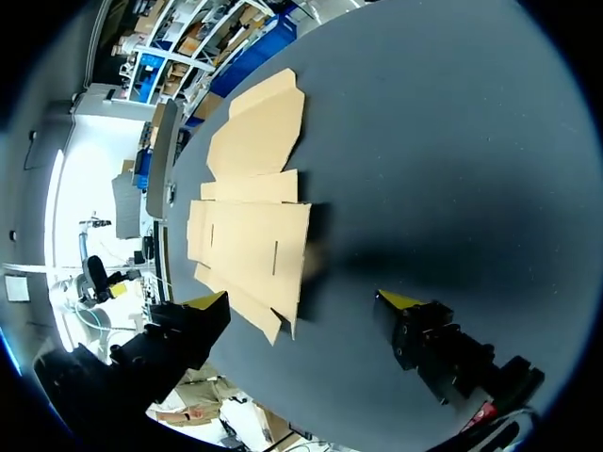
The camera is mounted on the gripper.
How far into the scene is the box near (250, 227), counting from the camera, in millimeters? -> Approx. 274 millimeters
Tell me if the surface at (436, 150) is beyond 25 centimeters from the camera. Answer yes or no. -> No
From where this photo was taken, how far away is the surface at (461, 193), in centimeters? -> Approx. 11.9 centimeters
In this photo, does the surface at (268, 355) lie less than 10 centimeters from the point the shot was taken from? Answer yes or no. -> No
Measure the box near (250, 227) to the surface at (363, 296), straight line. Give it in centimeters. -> Approx. 17.8 centimeters
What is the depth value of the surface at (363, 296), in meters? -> Approx. 0.172 meters
